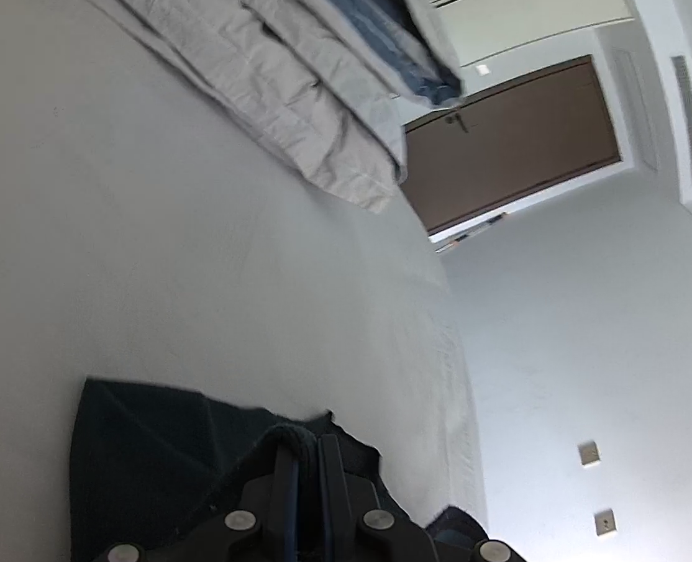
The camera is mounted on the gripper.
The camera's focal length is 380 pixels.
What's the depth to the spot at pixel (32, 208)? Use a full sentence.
Looking through the camera, the spot at pixel (32, 208) is about 18 cm away.
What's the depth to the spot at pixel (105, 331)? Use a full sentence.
Looking through the camera, the spot at pixel (105, 331) is about 20 cm away.
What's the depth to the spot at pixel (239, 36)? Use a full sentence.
Looking through the camera, the spot at pixel (239, 36) is about 44 cm away.
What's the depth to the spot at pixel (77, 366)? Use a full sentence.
Looking through the camera, the spot at pixel (77, 366) is about 18 cm away.
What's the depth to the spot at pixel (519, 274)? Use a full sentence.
Looking through the camera, the spot at pixel (519, 274) is about 235 cm away.
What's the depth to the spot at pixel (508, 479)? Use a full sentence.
Looking through the camera, the spot at pixel (508, 479) is about 146 cm away.
